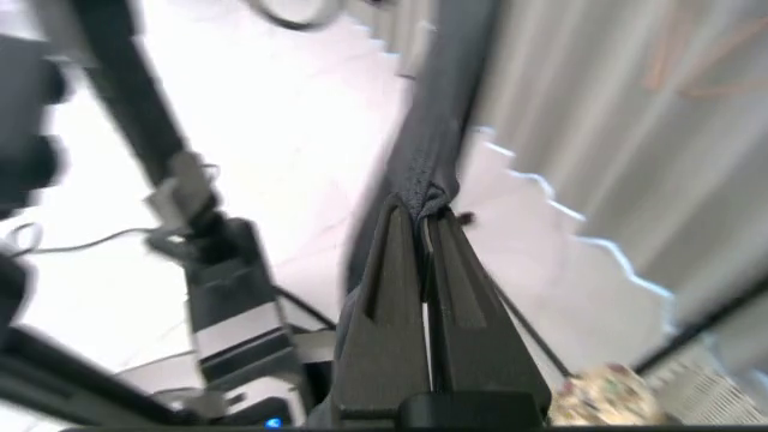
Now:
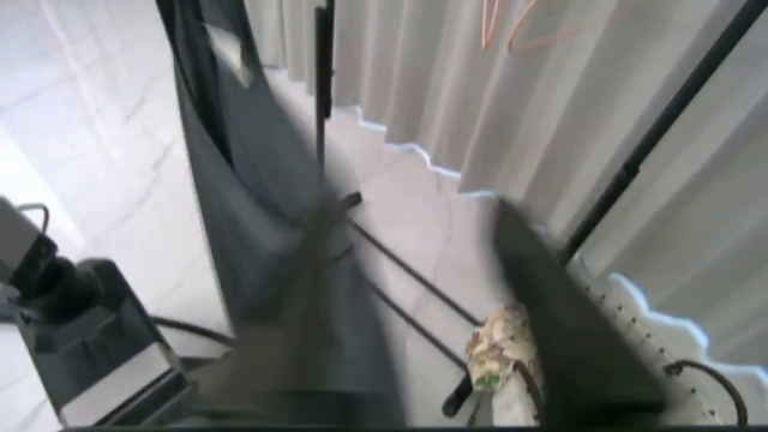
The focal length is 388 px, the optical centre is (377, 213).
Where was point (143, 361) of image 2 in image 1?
[261, 314]
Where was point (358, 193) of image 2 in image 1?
[470, 215]
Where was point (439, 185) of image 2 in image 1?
[557, 223]
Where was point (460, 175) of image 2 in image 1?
[583, 218]
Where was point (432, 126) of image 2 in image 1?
[563, 161]
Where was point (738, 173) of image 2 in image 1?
out of view
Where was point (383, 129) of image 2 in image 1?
[510, 154]
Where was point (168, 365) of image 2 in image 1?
[278, 324]
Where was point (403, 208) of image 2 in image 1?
[513, 238]
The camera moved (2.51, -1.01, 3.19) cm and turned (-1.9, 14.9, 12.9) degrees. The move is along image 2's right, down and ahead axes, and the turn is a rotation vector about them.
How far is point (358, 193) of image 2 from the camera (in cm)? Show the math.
Same point in image 1: (470, 215)
Lens distortion: small
Without the rotation = (470, 215) rotated by (1.9, -14.9, -12.9) degrees = (365, 193)
Parallax in x = 365 - 358 = 7 px, too small to triangulate
Estimated depth ≈ 150.7 cm
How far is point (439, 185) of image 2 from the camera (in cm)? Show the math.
Same point in image 1: (557, 223)
Lens distortion: small
Without the rotation = (557, 223) rotated by (1.9, -14.9, -12.9) degrees = (443, 183)
Parallax in x = 443 - 439 = 4 px, too small to triangulate
Estimated depth ≈ 161.1 cm
